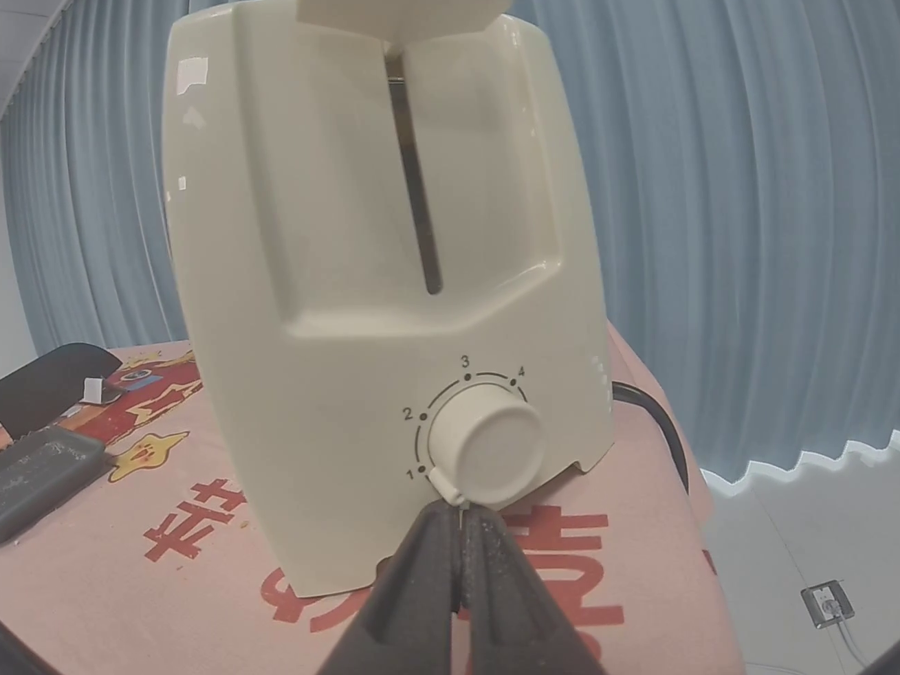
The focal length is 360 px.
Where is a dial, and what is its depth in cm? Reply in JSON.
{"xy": [486, 449], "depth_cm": 8.2}
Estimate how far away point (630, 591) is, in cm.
7.5
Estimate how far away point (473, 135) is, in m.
0.09
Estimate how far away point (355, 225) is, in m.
0.08
